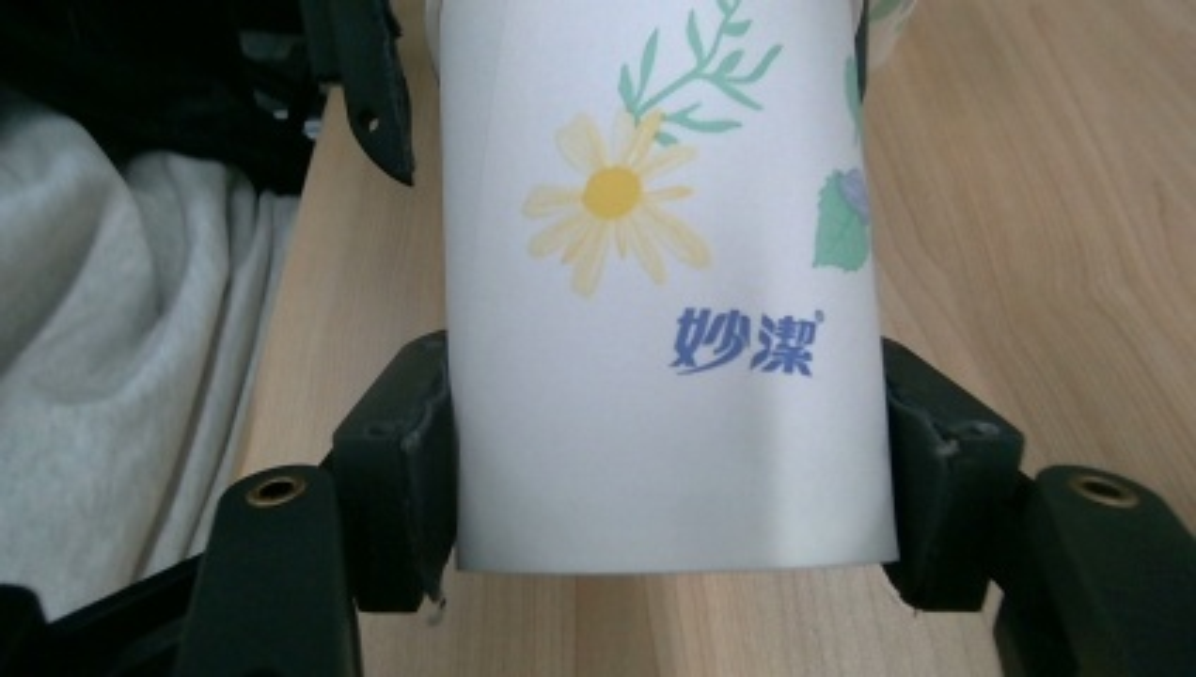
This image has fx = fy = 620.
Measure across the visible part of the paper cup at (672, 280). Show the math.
True span ≈ 5.3 cm
Edge pixels: (450, 292), (870, 271)
Span in the image = √((870 - 450)² + (292 - 271)²) = 421 px
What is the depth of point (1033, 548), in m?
0.063
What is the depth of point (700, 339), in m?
0.070
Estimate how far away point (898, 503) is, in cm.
7.7
